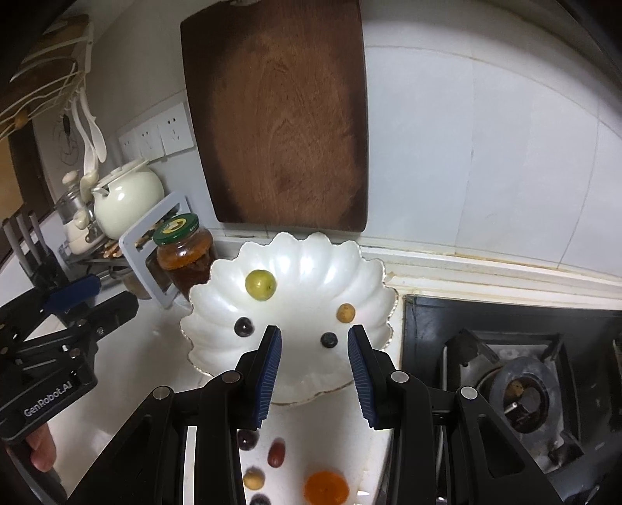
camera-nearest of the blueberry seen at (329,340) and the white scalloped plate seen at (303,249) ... the blueberry
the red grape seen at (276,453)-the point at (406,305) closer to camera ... the red grape seen at (276,453)
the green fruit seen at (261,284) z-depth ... 35.2 centimetres
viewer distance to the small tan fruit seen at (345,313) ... 31.5 centimetres
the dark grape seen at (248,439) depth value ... 20.2 centimetres
